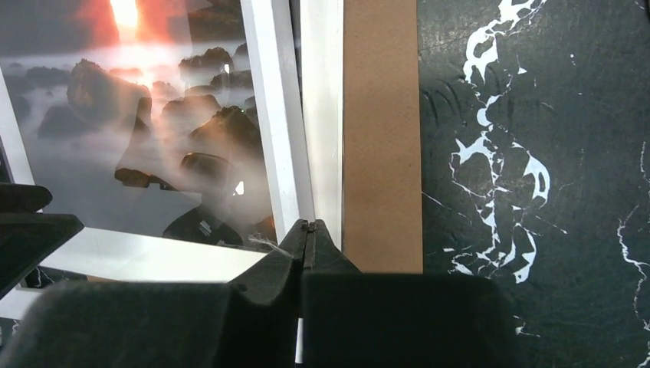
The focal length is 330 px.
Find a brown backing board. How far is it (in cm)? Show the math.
Location: (382, 175)
Opposite edges: (343, 136), (419, 136)
Size in pixels = 419 - 343 = 76 px
Actual size ≈ 4.5 cm
Distance = focal length * actual size / size in pixels = 330 * 4.5 / 76 = 19.5 cm
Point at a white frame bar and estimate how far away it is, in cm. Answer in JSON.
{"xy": [116, 256], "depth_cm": 28.9}
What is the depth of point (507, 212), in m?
0.192
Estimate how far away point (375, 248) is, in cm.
22.0
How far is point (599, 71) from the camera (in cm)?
16.1
